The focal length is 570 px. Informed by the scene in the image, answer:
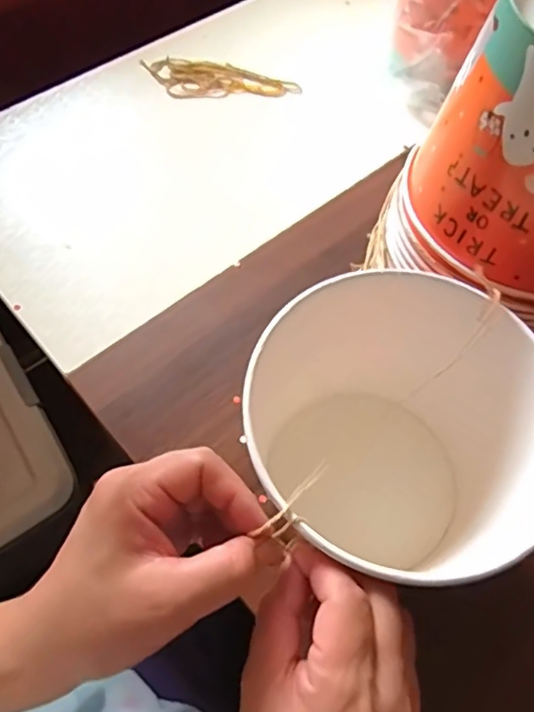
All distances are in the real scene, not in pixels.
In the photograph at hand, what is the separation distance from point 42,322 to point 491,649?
0.390 metres

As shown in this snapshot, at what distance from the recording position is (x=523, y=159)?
11.70 inches

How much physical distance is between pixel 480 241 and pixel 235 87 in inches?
14.57

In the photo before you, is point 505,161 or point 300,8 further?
point 300,8

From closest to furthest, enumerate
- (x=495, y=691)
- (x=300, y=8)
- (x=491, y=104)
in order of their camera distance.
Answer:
(x=491, y=104), (x=495, y=691), (x=300, y=8)

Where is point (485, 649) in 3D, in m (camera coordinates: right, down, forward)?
(0.138, 0.185, 0.360)

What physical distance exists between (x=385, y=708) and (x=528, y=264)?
0.824 ft

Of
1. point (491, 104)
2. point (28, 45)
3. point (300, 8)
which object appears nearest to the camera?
point (491, 104)

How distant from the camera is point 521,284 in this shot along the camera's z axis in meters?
0.351

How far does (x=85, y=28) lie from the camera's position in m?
0.887

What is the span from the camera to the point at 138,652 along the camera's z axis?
0.744ft

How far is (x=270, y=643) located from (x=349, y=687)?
1.72 inches

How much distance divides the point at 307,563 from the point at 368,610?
35mm

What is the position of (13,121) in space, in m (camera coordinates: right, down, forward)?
(-0.249, -0.230, 0.558)

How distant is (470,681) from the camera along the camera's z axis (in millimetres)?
354

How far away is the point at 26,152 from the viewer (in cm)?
54.2

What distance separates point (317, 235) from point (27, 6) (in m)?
0.622

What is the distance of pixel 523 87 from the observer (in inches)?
10.96

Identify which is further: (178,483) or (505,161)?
(505,161)

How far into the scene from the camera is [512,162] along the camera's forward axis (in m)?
0.302

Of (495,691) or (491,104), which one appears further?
(495,691)

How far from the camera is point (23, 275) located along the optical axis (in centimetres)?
46.5

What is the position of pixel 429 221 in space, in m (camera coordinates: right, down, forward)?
(0.106, -0.088, 0.370)
